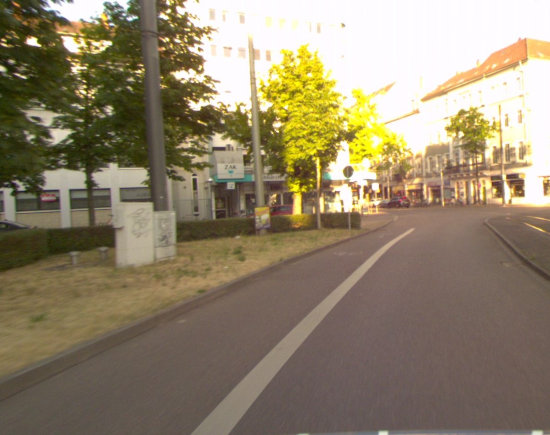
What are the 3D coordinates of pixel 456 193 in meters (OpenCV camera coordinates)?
(26.78, -3.44, 62.43)

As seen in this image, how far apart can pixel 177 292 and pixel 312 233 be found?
12.0m

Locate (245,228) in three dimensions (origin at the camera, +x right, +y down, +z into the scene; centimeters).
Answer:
(-96, 42, 1962)

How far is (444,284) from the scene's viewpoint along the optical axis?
832 centimetres

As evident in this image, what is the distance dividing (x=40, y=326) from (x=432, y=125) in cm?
6868

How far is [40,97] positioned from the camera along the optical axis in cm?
960

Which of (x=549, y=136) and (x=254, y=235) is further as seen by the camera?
(x=549, y=136)

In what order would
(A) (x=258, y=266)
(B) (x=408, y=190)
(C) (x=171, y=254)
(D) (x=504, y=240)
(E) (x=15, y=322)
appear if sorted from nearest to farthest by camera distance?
(E) (x=15, y=322) < (A) (x=258, y=266) < (C) (x=171, y=254) < (D) (x=504, y=240) < (B) (x=408, y=190)

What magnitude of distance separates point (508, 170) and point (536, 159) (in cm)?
435

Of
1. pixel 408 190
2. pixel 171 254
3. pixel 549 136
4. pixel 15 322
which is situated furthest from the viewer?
pixel 408 190

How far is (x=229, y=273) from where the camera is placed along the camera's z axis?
33.8 feet

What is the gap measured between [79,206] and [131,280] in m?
30.1

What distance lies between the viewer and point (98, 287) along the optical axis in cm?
919

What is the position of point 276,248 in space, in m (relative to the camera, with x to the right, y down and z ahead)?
(0.21, 0.94, 14.30)

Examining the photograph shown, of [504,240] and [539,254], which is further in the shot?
[504,240]

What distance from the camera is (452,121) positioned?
51296 millimetres

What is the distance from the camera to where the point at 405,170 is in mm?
71280

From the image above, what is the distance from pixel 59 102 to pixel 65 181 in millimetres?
29309

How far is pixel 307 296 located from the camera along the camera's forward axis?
8.03m

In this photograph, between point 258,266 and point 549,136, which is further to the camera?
point 549,136

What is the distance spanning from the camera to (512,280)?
8140 mm

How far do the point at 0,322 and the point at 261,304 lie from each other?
3.37 m

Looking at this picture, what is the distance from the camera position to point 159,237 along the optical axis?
1175 centimetres
